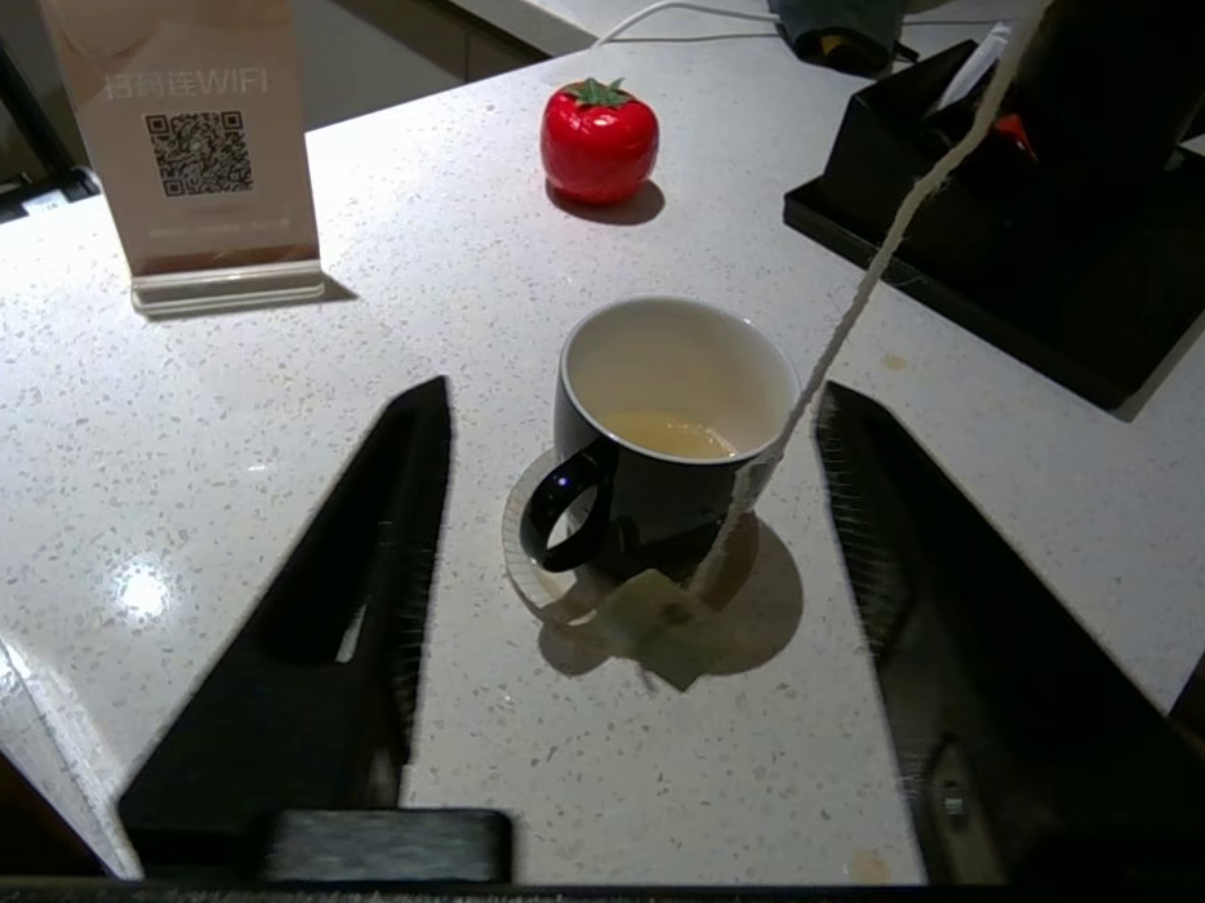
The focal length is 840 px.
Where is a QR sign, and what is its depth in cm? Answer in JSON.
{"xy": [199, 143], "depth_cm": 41.4}
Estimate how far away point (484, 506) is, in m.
0.388
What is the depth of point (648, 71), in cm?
71.6
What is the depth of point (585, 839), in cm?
29.4
